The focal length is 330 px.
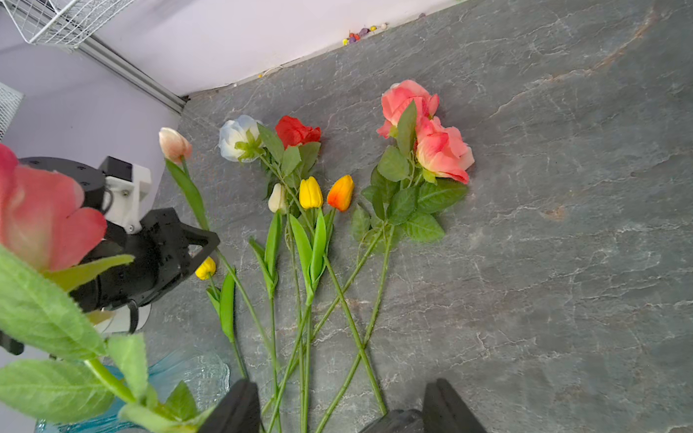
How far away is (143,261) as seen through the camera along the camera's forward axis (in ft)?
1.00

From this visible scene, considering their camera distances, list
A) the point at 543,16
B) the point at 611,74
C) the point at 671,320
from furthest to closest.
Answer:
the point at 543,16
the point at 611,74
the point at 671,320

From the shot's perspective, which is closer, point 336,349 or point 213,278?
point 336,349

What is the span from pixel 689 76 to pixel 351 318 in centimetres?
39.9

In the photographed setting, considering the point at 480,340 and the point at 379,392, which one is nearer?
the point at 480,340

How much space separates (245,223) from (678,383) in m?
0.54

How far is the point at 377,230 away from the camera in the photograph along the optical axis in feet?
1.41

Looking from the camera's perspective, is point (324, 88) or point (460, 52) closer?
point (460, 52)

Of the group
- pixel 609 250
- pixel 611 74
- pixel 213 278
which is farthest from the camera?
pixel 213 278

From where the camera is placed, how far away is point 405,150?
38.6 centimetres

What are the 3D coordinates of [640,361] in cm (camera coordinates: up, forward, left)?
(-10.7, 27.2, -23.3)

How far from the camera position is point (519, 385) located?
0.31 meters

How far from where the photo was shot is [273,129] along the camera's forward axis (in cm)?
60.9

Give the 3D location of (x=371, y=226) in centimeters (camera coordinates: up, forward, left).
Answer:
(-1.2, 43.6, -3.2)

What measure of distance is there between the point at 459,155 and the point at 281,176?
0.25m

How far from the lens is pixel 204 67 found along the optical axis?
2.381 feet

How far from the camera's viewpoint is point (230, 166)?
64.2 centimetres

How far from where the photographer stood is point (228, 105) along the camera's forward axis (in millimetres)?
714

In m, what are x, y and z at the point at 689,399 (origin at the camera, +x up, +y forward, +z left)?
(-0.126, 0.252, -0.252)

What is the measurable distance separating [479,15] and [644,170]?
27.6 cm

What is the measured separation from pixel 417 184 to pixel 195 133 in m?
0.58

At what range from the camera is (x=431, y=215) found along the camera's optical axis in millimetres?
385
